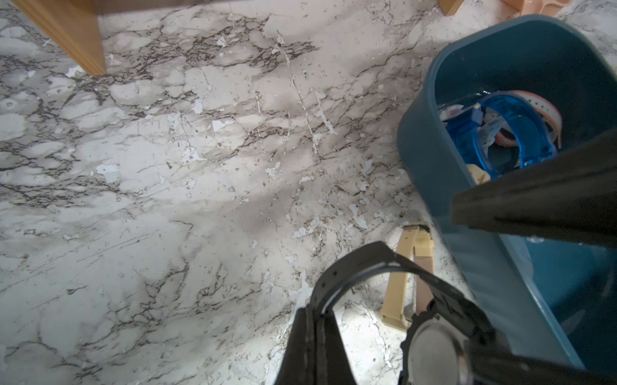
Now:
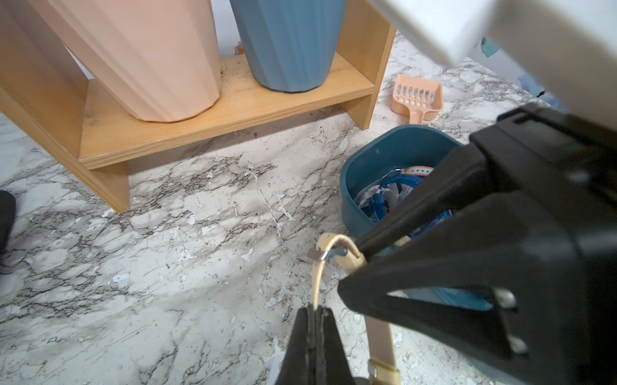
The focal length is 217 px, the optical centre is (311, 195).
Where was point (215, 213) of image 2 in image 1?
[230, 103]
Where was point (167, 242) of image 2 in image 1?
[166, 132]
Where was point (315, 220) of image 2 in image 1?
[363, 139]
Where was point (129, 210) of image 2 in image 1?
[106, 74]
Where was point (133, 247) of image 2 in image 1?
[119, 131]
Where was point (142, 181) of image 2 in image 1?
[119, 30]
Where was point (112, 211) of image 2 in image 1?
[80, 70]
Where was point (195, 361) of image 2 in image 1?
[210, 282]
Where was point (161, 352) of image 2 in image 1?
[169, 267]
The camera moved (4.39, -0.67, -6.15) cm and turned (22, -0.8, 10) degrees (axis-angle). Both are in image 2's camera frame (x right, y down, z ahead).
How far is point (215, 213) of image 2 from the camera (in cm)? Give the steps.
In image 1: (230, 103)
Lens distortion: small
Corrected for the turn = (230, 103) rotated by (-22, 0.8, -10) degrees = (232, 205)
Shift in x = 232 − 215 = 17 px
Pixels from centre = 232 − 311 = -79 px
Depth = (focal length × move right − pixels from centre × move ahead) ÷ shift = (217 × 4.39 − (-79) × (-6.15)) ÷ 17 = (952.63 − 485.85) ÷ 17 = 466.78 ÷ 17 = 27.5 cm
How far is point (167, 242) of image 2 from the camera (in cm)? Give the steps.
In image 1: (166, 132)
Lens distortion: small
Corrected for the turn = (166, 132) rotated by (-22, 0.8, -10) degrees = (171, 242)
Shift in x = 171 − 167 = 4 px, too small to triangulate
Estimated depth ≈ 24.2 cm
